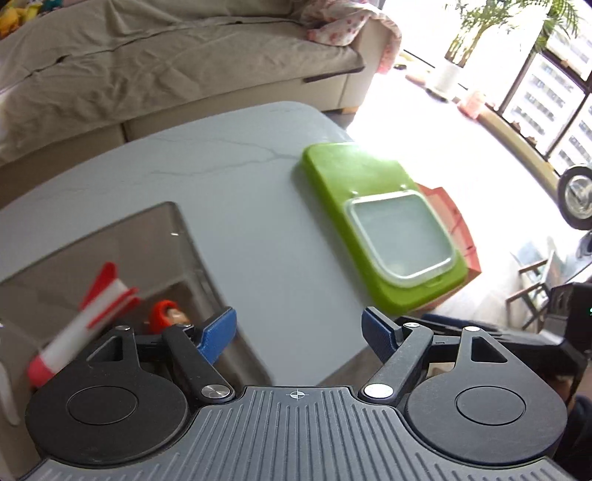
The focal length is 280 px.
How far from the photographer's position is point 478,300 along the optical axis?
996 mm

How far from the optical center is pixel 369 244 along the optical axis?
1.406ft

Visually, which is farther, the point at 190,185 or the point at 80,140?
the point at 80,140

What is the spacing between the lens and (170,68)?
28.96 inches

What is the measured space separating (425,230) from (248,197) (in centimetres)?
33.3

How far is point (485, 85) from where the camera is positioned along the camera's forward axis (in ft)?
6.395

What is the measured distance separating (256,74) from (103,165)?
2.450ft

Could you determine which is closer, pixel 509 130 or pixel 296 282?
pixel 296 282

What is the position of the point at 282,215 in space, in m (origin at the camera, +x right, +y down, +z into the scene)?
(-0.022, -0.049, 0.460)

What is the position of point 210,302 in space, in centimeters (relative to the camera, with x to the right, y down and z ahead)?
(-11.3, 7.6, 35.4)

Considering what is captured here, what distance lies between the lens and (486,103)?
81.25 inches

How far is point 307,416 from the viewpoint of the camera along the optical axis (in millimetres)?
51

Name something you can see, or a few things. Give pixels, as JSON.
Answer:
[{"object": "smoky bin", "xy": [177, 237]}]

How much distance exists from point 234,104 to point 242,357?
1001mm

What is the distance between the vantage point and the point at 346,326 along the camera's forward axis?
0.372 metres

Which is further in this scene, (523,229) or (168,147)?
(523,229)

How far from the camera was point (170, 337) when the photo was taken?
89 mm

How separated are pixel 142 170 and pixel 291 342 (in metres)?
0.416
